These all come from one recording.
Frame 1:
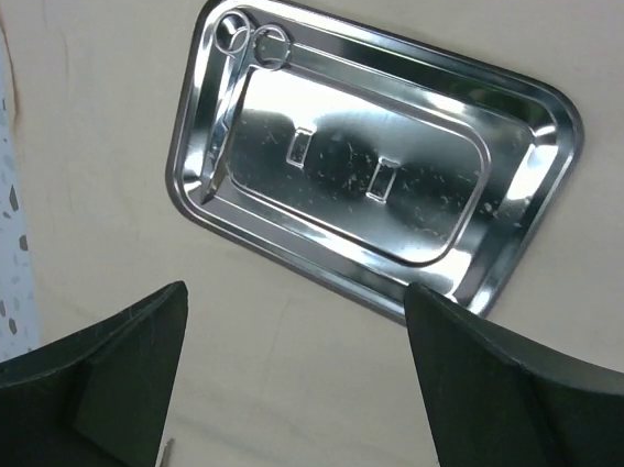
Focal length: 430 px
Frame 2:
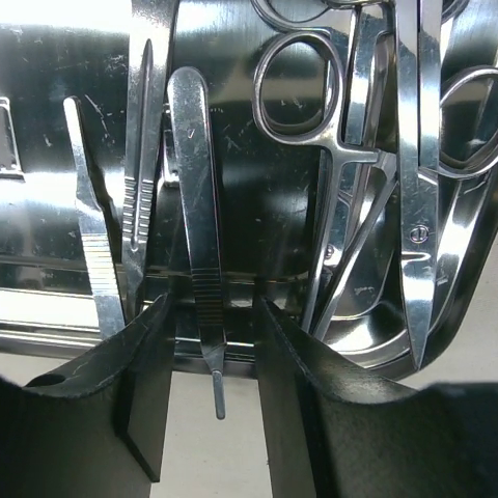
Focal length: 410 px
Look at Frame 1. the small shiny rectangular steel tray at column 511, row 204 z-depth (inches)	10
